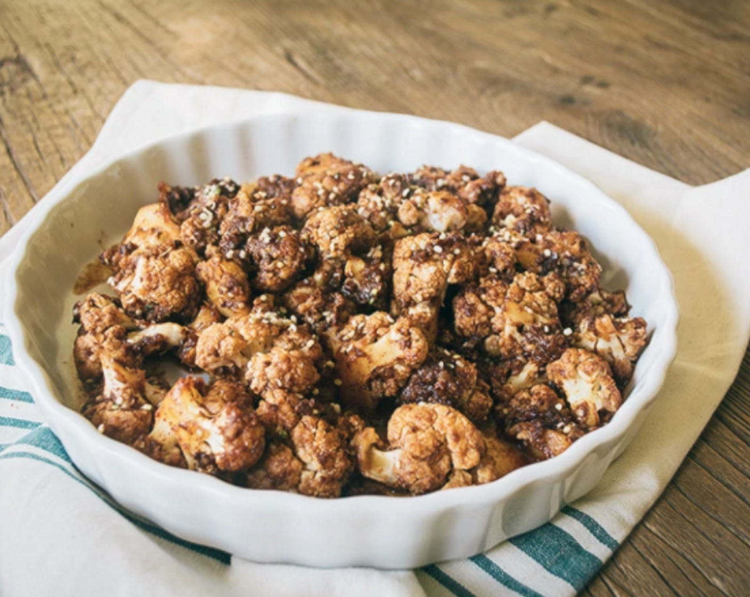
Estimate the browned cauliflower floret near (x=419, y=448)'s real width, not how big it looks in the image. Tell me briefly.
My estimate is 0.034 metres.
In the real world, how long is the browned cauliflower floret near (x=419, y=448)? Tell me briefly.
It comes to about 0.048 metres.
